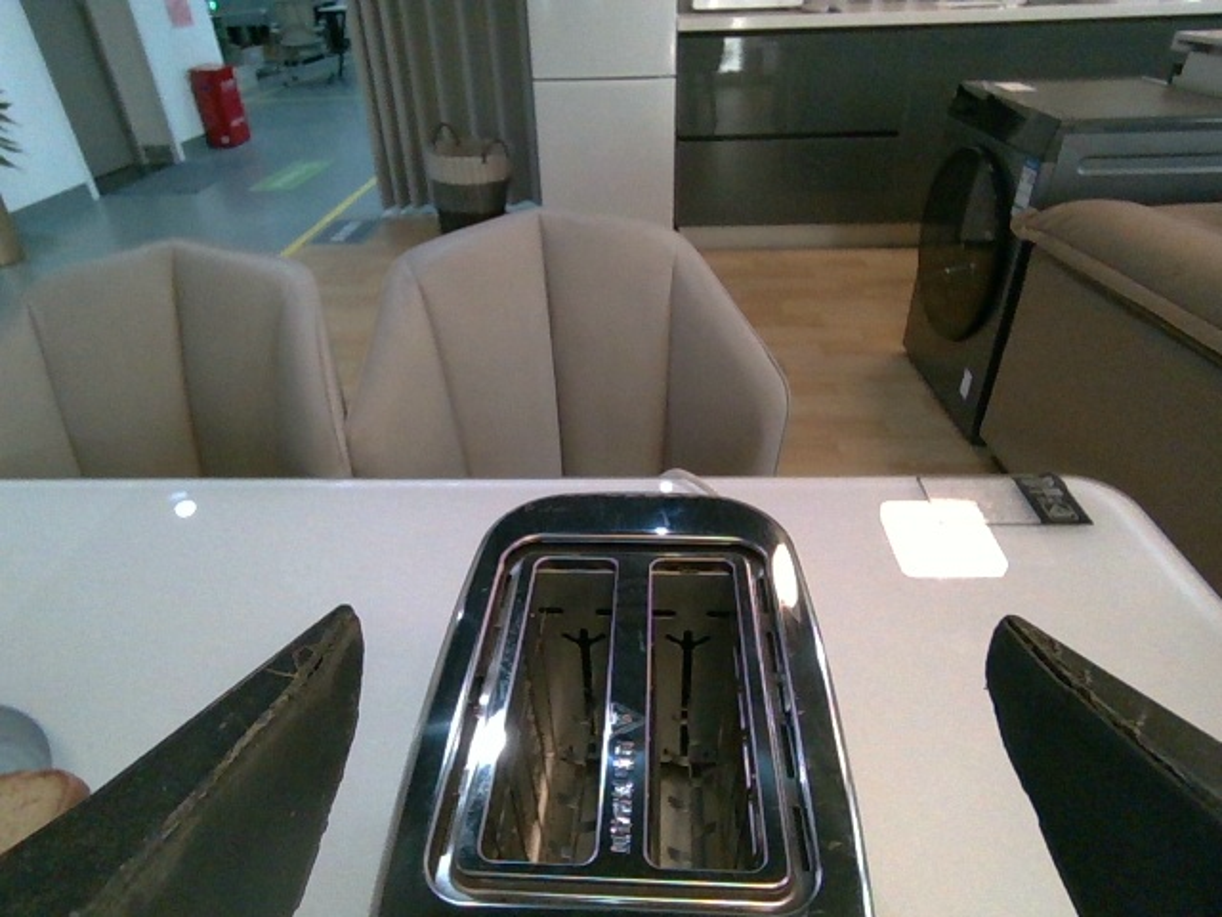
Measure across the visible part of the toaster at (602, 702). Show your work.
True size ≈ 14.8 cm
Endpoints: (426, 702), (835, 702)
Apparent size = 835 - 426 = 409 px
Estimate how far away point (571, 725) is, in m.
0.395
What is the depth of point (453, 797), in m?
0.244
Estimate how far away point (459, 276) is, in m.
0.848
